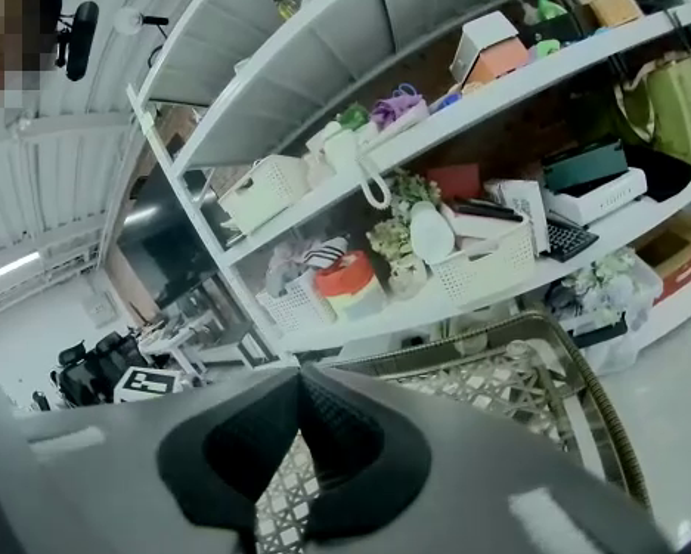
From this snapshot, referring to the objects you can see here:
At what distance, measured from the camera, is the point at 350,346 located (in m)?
1.078

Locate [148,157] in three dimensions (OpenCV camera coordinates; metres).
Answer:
(-1.788, -1.100, 1.379)

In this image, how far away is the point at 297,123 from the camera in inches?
36.09

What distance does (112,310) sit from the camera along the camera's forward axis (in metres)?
2.908

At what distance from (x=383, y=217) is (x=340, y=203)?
23.9 centimetres

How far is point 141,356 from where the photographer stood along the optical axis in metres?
1.645

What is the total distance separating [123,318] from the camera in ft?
10.031

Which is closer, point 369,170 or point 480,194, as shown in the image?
point 369,170

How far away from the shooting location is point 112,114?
0.983 meters

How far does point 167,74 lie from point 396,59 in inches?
38.38

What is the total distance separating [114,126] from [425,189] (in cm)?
243.0

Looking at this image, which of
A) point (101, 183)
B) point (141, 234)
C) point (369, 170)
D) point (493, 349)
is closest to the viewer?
point (493, 349)

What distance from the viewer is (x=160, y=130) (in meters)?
1.220

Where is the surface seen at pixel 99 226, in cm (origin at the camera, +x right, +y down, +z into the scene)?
(-352.8, -66.3, 198.7)

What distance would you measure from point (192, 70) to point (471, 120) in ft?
3.498

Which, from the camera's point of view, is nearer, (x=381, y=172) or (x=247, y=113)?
(x=381, y=172)

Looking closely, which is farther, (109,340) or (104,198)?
(104,198)

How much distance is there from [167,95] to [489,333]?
1.369 metres

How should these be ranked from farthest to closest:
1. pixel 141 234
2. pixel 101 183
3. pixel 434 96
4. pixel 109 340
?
pixel 101 183
pixel 109 340
pixel 141 234
pixel 434 96

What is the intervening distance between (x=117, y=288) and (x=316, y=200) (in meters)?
4.878

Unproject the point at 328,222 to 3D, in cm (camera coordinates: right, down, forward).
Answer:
(-9.0, -30.3, 121.2)

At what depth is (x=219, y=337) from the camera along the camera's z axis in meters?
1.280

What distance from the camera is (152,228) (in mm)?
994
